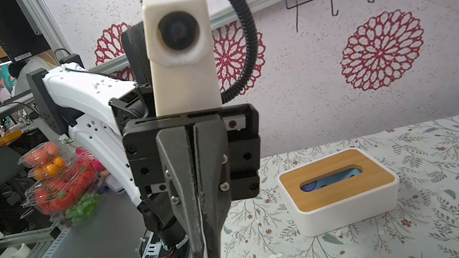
Operator: distance from camera to the wooden lid at (373, 176)? Use meters. Just the number.
Robot: 0.407
